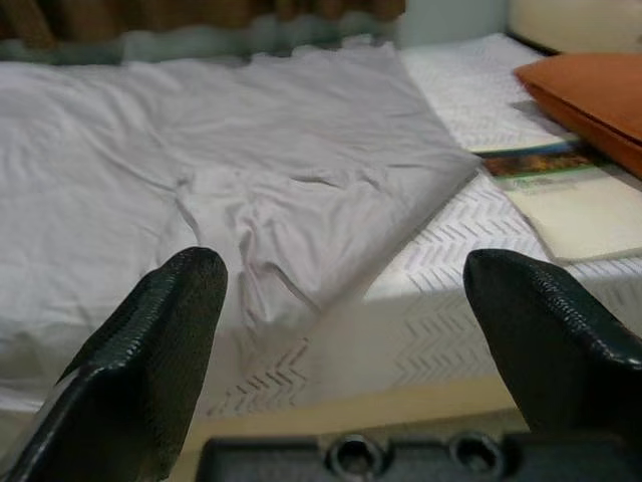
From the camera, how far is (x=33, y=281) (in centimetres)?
50.3

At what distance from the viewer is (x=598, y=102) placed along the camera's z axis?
63.1 cm

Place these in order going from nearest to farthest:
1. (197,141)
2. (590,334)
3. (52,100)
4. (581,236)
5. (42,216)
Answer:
(590,334)
(581,236)
(42,216)
(197,141)
(52,100)

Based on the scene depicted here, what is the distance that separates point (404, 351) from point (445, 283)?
112 millimetres

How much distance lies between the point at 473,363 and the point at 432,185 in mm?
257

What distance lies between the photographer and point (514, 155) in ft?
2.25

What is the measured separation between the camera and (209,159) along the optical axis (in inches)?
28.71

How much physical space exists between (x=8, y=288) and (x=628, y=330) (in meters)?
0.61

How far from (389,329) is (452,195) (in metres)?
0.23

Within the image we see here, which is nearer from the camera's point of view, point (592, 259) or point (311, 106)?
point (592, 259)

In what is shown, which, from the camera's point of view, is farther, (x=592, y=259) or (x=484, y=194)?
(x=484, y=194)

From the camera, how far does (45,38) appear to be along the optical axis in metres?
1.05

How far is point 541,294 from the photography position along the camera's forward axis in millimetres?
73

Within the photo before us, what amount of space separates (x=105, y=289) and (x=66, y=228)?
0.16 meters

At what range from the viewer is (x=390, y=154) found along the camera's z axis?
2.286ft

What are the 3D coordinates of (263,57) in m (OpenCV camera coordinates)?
(-0.163, -0.511, 1.150)

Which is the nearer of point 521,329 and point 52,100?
point 521,329

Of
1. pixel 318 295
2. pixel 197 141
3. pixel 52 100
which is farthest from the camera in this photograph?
pixel 52 100

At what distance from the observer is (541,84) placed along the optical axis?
0.74 m

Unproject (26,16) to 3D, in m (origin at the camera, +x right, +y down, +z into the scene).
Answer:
(-0.731, -0.549, 1.007)

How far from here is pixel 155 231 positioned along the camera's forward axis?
0.56 meters

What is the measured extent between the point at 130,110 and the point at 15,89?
373 mm

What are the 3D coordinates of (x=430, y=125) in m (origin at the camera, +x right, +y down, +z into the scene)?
(0.214, -0.217, 0.781)
